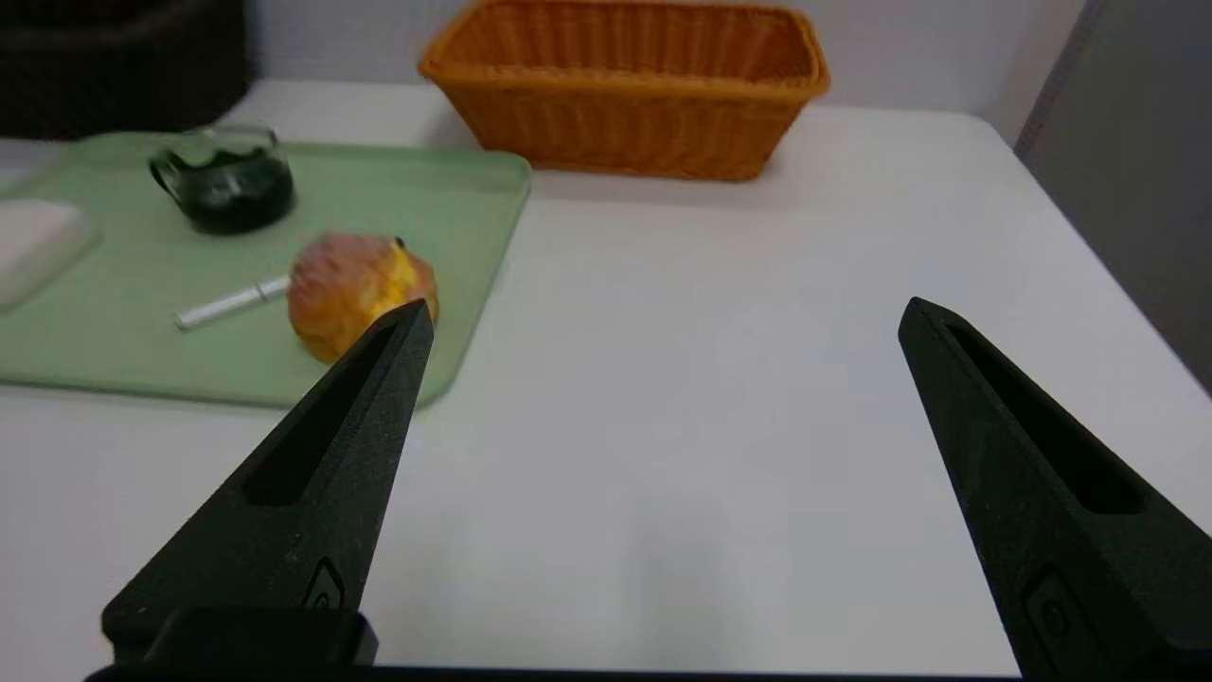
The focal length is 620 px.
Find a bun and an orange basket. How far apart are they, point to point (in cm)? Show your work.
Bun: pixel (356, 288), depth ≈ 30.2 cm
Orange basket: pixel (625, 91), depth ≈ 41.3 cm
Difference in the image plane ≈ 19.7 cm
Depth difference = 41.3 − 30.2 = 11.1 cm
Total distance = √(difference in the image plane² + depth difference²) = √(19.7² + 11.1²) = 22.6 cm
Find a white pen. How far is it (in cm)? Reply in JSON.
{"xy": [233, 300], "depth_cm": 36.0}
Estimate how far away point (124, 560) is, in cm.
25.4
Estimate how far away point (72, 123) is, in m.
0.512
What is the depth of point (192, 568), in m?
0.063
